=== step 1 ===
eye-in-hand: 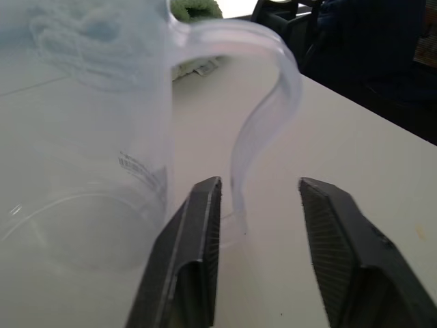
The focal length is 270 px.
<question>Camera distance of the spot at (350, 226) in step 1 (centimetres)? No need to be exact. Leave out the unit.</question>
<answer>7</answer>
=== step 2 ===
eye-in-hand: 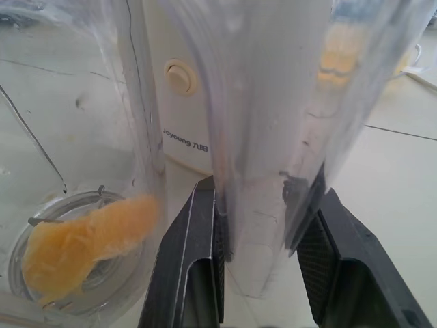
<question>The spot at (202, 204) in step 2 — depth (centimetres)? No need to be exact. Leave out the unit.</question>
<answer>7</answer>
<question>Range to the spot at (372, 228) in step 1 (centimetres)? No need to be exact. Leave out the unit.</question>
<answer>7</answer>
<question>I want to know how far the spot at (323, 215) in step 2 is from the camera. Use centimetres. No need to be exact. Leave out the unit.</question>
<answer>7</answer>
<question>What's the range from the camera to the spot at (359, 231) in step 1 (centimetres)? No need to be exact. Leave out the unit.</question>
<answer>6</answer>
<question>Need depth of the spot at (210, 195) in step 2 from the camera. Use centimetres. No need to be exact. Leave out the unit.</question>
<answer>7</answer>
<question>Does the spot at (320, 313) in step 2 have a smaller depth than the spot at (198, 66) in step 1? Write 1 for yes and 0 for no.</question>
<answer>1</answer>
